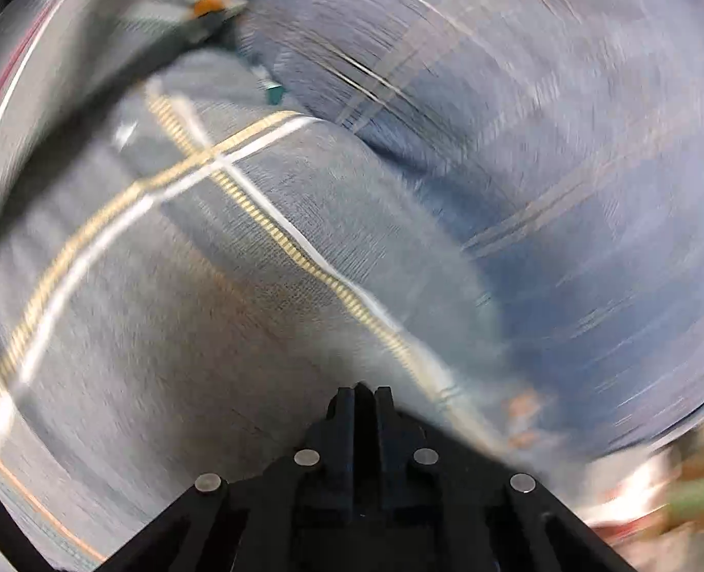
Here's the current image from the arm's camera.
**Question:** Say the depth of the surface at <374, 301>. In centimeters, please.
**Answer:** Estimated at 18.2 cm.

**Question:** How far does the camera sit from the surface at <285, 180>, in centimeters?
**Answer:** Maybe 16.7 cm.

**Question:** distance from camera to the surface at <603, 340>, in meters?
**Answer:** About 0.292 m from the camera.

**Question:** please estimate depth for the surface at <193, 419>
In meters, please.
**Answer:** Close to 0.105 m.

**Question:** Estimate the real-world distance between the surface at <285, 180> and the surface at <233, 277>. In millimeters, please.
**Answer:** That's roughly 66 mm.

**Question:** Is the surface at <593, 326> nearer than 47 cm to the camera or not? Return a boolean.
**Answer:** true

